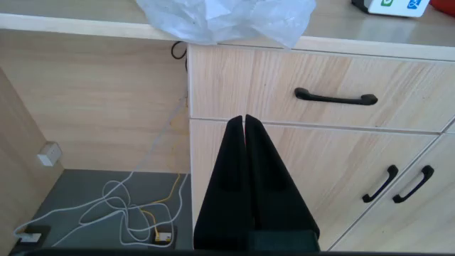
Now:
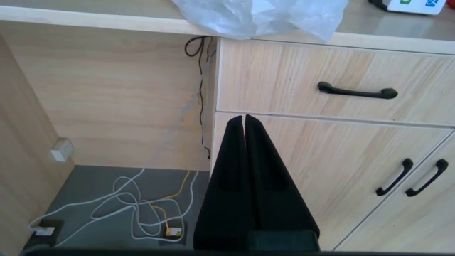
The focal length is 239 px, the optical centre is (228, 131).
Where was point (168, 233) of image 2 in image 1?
[157, 238]
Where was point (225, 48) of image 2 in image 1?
[193, 53]
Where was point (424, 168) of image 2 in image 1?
[410, 175]
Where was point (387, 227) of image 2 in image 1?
[377, 233]
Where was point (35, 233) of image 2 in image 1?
[20, 240]
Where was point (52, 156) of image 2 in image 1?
[40, 161]
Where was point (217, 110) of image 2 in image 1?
[191, 117]
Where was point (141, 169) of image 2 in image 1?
[130, 173]
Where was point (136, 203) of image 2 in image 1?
[125, 207]
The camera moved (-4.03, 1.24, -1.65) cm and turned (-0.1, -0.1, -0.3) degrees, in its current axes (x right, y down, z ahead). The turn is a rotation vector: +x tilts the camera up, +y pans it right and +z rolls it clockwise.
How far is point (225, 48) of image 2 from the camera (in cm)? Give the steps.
Match in image 1: (193, 53)
Lens distortion: small
Without the rotation = (193, 53) rotated by (0.1, 0.1, 0.3) degrees = (194, 52)
Shift in x = 194 - 225 = -31 px
Pixels from centre = 194 - 228 = -34 px
Depth = (focal length * move right - pixels from centre * move ahead) / shift = (239 * (-4.03) - (-34) * (-1.65)) / (-31) = (-963.17 - 56.1) / (-31) = -1019.27 / (-31) = 32.9 cm
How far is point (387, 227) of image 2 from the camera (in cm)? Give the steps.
Match in image 1: (377, 233)
Lens distortion: small
Without the rotation = (377, 233) rotated by (0.1, 0.1, 0.3) degrees = (377, 233)
Shift in x = 377 - 387 = -10 px
Pixels from centre = 377 - 228 = 149 px
Depth = (focal length * move right - pixels from centre * move ahead) / shift = (239 * (-4.03) - 149 * (-1.65)) / (-10) = (-963.17 - (-245.85)) / (-10) = -717.32 / (-10) = 71.7 cm
